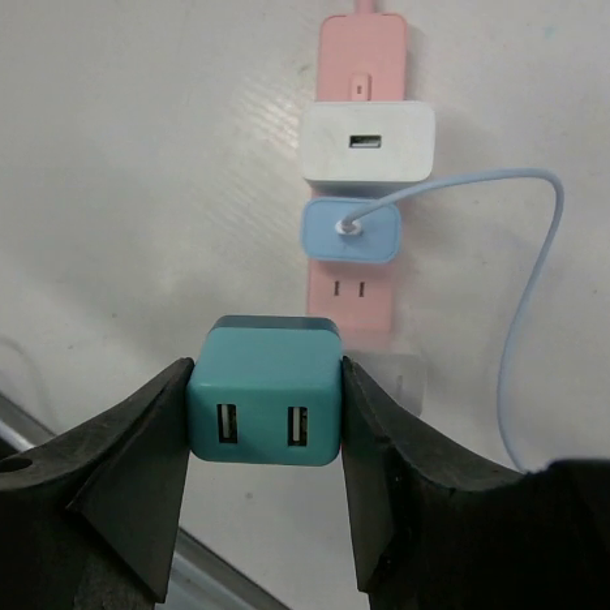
Operator: Is the breadth of the white adapter at pixel [359, 146] smaller than 0.08 metres?
A: Yes
B: No
Robot: A
Operator: Is the breadth of the plug at pixel [263, 387] smaller than 0.053 metres?
A: No
B: Yes
Robot: B
Operator: I'd like the real length of the white adapter at pixel [359, 146], please.
A: 0.028 metres
B: 0.053 metres
Robot: B
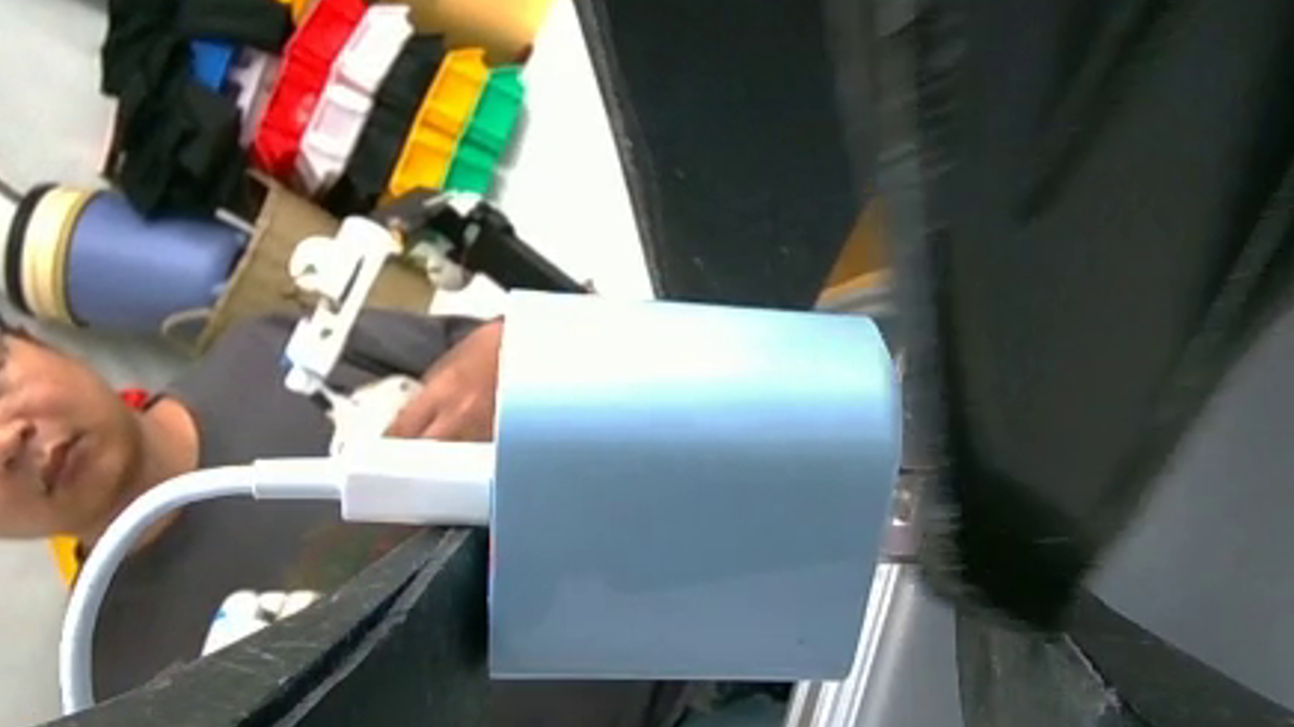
Operator: Is the breadth of the light blue charger block at pixel [698, 458] smaller than 0.03 metres?
A: Yes
B: No
Robot: B
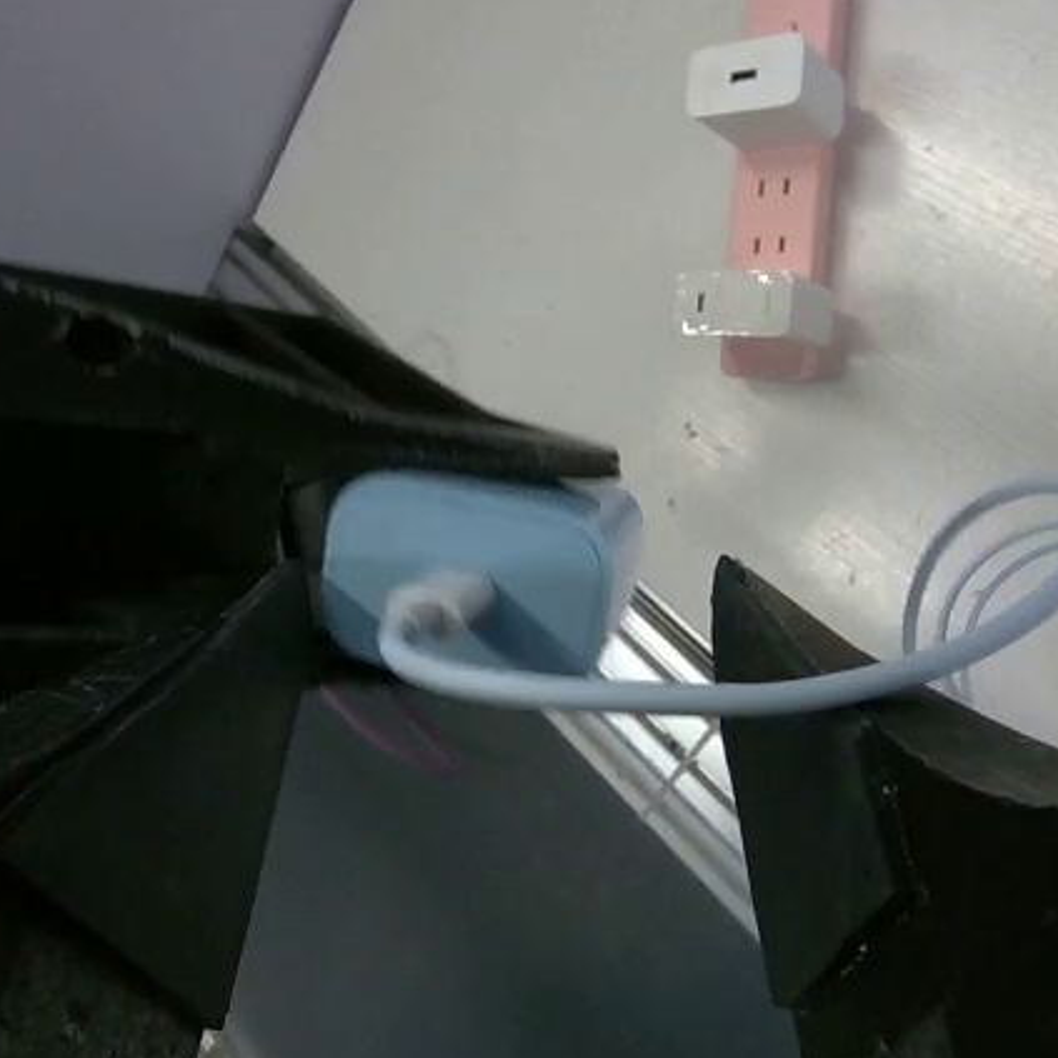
Operator: Is the breadth of the small white charger block at pixel [766, 93] smaller than 0.1 metres?
A: No
B: Yes
Robot: B
